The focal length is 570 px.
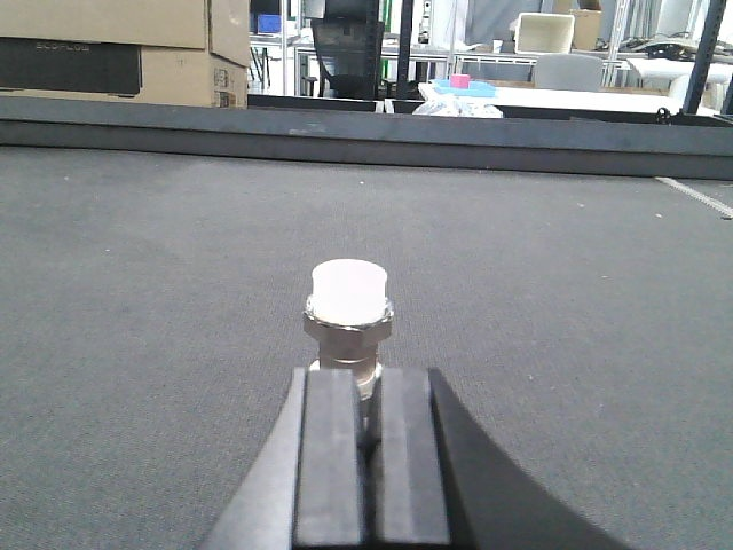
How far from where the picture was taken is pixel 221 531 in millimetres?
71

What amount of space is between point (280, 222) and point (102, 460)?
37.5cm

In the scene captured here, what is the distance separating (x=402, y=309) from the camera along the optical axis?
45.8 cm

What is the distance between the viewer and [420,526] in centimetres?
7.5

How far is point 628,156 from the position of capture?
3.097ft

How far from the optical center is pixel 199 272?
505 mm

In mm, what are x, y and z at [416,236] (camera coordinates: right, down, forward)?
(55, -22, 618)

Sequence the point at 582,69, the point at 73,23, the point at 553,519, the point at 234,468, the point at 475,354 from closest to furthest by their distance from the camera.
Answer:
1. the point at 553,519
2. the point at 234,468
3. the point at 475,354
4. the point at 73,23
5. the point at 582,69

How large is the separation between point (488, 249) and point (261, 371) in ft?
1.026

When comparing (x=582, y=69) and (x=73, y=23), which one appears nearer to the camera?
(x=73, y=23)

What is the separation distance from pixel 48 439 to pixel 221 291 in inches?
7.43

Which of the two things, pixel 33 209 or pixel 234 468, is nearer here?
pixel 234 468

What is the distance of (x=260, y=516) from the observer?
0.074 m

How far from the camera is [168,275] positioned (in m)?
0.497

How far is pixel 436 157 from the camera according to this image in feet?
3.049

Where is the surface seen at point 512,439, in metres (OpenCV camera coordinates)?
(0.083, 0.103, 0.322)

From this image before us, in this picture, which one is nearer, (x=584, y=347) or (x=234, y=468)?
(x=234, y=468)

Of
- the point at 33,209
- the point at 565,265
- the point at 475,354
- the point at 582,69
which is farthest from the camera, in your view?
the point at 582,69

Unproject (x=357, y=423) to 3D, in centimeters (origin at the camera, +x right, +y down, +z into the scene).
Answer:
(-0.1, 2.7, 9.3)

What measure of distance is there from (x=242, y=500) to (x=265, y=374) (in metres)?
0.295

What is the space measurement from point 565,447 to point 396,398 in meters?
0.256

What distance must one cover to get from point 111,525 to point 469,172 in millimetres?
737

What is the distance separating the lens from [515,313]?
465 millimetres
